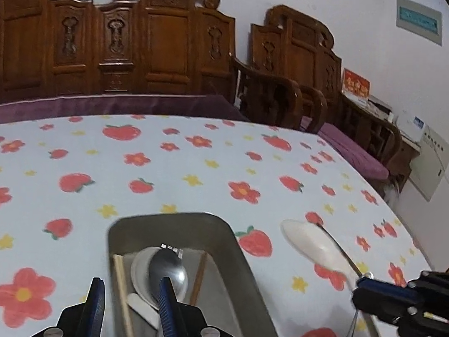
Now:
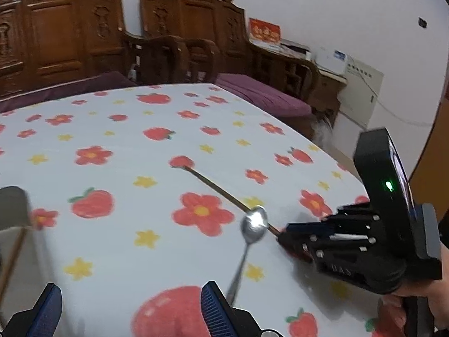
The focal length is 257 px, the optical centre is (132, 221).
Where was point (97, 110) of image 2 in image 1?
[232, 142]
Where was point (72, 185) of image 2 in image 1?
[234, 219]
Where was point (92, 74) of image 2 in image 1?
[198, 93]
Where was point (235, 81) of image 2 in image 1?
[329, 133]
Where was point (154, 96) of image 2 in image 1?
[276, 140]
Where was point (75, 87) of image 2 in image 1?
[183, 102]
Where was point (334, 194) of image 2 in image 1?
[409, 269]
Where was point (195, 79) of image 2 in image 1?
[299, 125]
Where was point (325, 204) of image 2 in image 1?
[403, 278]
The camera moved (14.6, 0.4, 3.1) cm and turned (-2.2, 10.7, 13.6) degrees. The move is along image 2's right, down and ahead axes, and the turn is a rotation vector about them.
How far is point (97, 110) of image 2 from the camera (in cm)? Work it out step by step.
In image 1: (232, 142)
Lens distortion: too large to triangulate
Depth ~ 49.9 cm
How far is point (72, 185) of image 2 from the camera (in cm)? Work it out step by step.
In image 1: (234, 219)
Lens distortion: too large to triangulate
Depth ~ 31.8 cm
